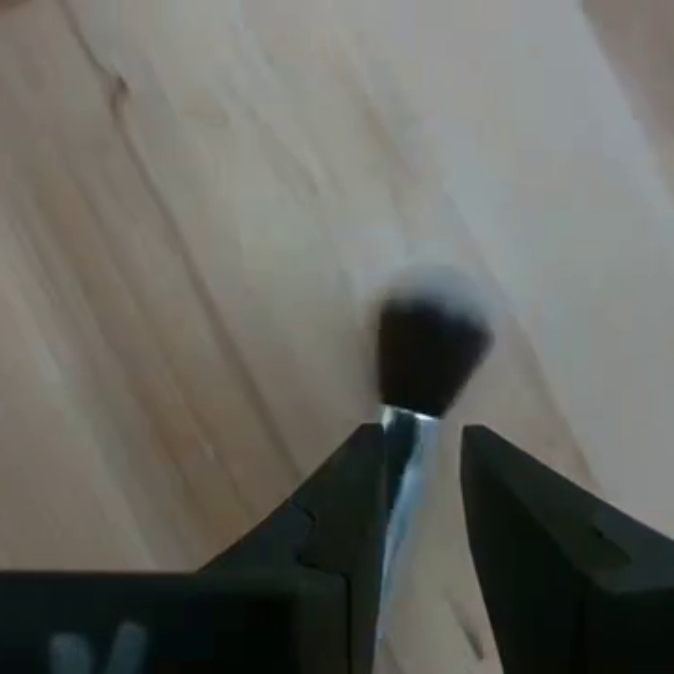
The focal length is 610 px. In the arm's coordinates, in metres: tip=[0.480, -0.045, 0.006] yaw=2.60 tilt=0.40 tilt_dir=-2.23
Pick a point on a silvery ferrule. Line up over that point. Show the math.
Silvery ferrule: pixel (403, 444)
Spot straight below the gripper: (413, 433)
Gap right in the picture ≈ -0.001 m
Gap up in the picture ≈ -0.002 m
Picture right, in the arm's axes = (cos(yaw), sin(yaw)) = (cos(2.60), sin(2.60)) = (-0.857, 0.516)
Picture up, in the arm's axes = (-sin(yaw), cos(yaw)) = (-0.516, -0.857)
Move = gap right × picture right + gap up × picture up = -0.001 × (-0.857, 0.516) + (-0.002) × (-0.516, -0.857) = (0.002, 0.001) m
New position = tip + move = (0.480, -0.045) + (0.002, 0.001) = (0.482, -0.044) m
Distance to move = √(0.002² + 0.001²) = 0.002 m
Lined up before the move (within 0.02 m)? 0.002 < 0.02, so yes
